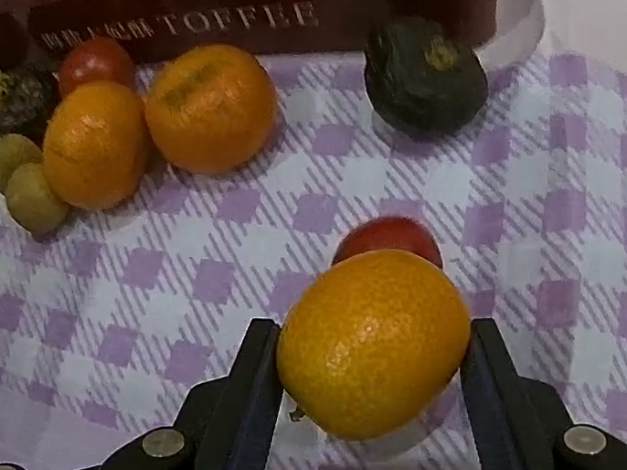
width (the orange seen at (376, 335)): 38mm
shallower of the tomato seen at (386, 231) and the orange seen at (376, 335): the orange
